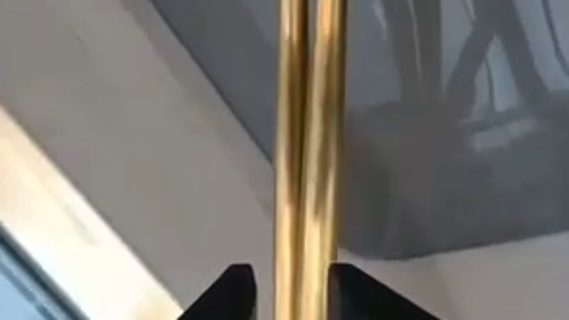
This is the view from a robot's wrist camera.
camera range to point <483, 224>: 0.18 m.
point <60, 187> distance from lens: 0.25 m.
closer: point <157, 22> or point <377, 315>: Point <377, 315>.
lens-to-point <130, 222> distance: 0.25 m.
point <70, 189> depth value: 0.25 m.
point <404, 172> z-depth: 0.18 m.
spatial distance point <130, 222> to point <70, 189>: 0.03 m.
